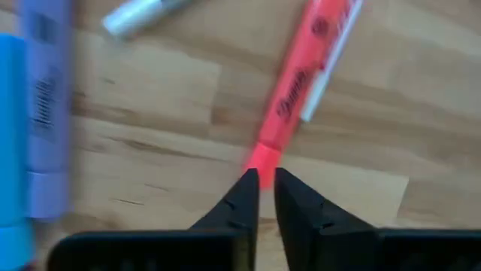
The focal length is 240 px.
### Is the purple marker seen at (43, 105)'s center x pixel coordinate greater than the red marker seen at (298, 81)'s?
no

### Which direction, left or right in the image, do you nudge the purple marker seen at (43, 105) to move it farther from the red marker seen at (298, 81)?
left

